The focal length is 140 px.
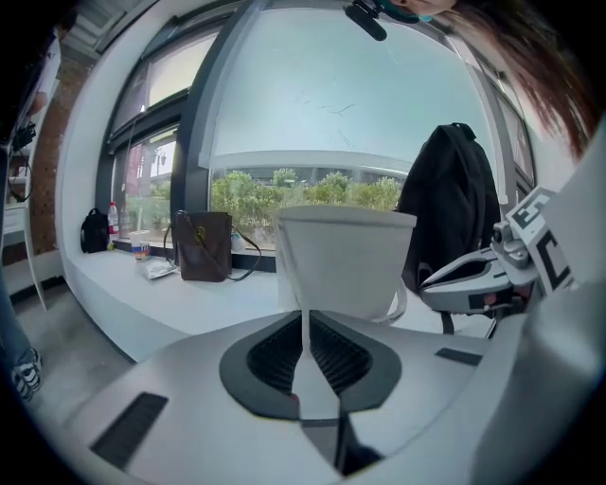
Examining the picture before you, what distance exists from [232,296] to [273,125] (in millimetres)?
559

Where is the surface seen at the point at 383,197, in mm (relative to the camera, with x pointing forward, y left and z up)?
(490, -301, 167)

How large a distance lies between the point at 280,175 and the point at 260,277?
13.78 inches

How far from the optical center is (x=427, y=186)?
11.19 inches

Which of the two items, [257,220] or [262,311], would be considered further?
[257,220]

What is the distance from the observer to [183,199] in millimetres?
366

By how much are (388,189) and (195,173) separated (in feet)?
2.288

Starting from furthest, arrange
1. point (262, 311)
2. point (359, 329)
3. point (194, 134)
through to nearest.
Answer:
point (194, 134)
point (262, 311)
point (359, 329)

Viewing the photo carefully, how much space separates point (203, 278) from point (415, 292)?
57.8 centimetres

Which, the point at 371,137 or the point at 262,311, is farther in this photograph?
the point at 371,137

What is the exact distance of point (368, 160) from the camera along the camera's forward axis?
1.456 feet

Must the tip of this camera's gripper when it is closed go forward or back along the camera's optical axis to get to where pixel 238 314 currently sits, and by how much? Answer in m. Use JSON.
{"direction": "forward", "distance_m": 0.130}

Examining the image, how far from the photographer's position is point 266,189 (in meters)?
0.489

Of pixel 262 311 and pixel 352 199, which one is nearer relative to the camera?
pixel 262 311

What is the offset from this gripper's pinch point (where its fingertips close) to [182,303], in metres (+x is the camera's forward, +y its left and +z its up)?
(0.127, 0.269, -0.080)

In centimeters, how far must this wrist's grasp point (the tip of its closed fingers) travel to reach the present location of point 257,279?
31.7

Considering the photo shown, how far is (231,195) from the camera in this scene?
1.614 ft

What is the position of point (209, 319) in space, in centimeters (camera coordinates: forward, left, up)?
(21.3, 17.2, -14.2)

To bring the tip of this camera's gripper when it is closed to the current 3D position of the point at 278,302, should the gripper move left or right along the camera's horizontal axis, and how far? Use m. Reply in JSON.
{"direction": "left", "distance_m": 0.063}

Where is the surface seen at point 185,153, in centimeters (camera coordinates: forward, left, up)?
(33.8, 38.4, 28.2)

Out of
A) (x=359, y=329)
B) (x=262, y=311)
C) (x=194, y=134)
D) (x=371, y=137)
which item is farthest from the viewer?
(x=371, y=137)

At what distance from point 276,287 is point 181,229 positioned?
0.307 m

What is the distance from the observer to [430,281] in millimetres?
146

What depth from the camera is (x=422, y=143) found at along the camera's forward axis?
1.370 feet

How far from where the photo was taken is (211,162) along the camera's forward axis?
447 mm

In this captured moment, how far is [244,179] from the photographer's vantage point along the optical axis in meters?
0.480

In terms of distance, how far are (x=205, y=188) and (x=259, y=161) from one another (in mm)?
229
